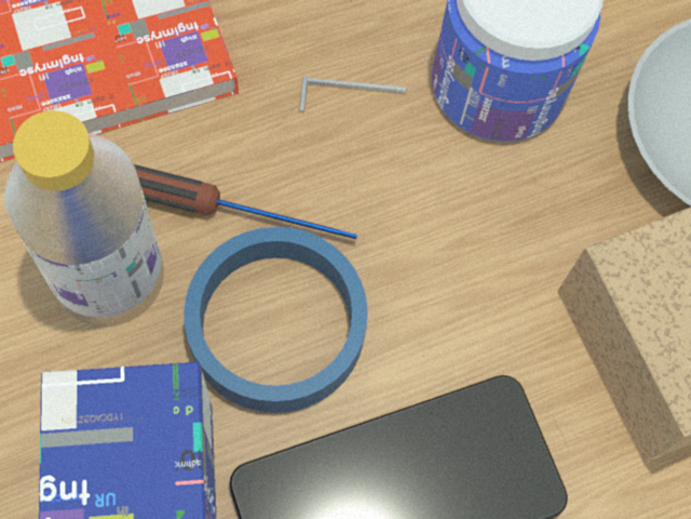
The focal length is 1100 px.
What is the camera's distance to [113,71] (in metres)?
0.604

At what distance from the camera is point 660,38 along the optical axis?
61.4cm

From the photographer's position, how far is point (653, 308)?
51.9 centimetres

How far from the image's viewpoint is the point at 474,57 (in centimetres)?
55.2

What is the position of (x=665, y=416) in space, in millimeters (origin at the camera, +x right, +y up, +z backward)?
(148, -73, -510)

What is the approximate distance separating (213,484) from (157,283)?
0.109m

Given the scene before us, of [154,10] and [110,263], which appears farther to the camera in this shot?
[154,10]

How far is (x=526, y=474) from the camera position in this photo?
0.543m

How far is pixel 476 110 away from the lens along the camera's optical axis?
1.937ft

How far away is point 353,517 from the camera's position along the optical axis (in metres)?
0.531

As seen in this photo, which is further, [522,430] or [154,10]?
[154,10]

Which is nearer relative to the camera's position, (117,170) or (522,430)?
(117,170)

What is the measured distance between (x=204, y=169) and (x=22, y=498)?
0.643 feet

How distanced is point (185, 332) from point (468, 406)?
15.0 centimetres

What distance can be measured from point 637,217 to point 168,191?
0.835 ft

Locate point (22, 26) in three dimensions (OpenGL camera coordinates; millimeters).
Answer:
(-179, 129, -612)

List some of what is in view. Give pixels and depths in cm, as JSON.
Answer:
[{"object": "hex key", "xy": [343, 84], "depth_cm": 62.5}, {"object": "box", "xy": [676, 332], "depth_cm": 51.5}, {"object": "phone", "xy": [415, 465], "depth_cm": 54.2}]

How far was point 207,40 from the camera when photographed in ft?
2.015
